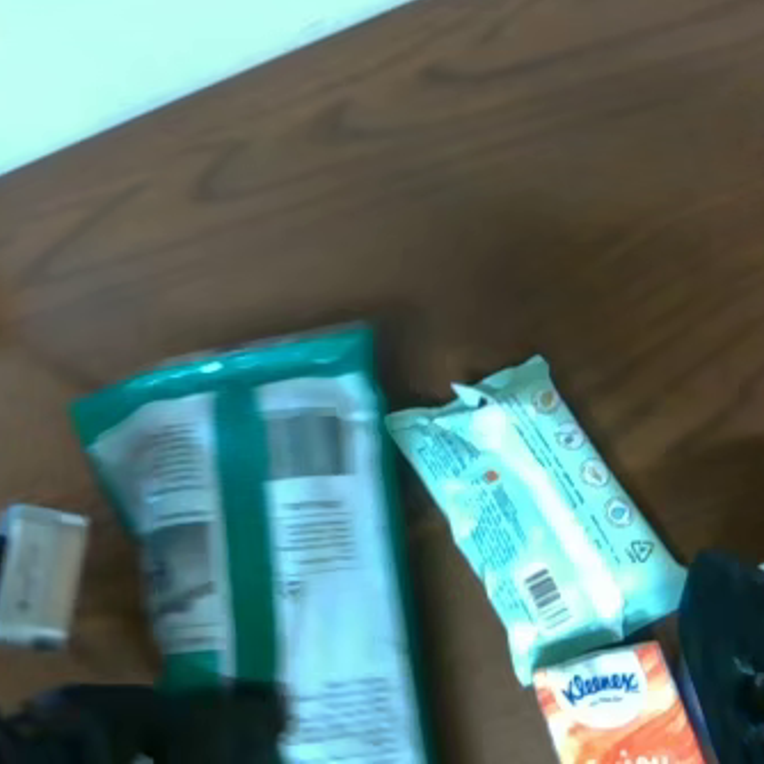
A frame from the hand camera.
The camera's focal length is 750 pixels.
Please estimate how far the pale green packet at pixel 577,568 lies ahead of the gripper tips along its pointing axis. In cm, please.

Approximately 18.1 centimetres.

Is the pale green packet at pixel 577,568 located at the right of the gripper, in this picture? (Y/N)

Y

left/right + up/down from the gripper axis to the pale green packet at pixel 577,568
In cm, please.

12.2 centimetres to the right, 14.8 centimetres down.

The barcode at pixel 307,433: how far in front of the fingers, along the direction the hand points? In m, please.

Approx. 0.243 metres.

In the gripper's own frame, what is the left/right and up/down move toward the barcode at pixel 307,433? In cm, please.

0.6 centimetres to the right, 11.8 centimetres down.

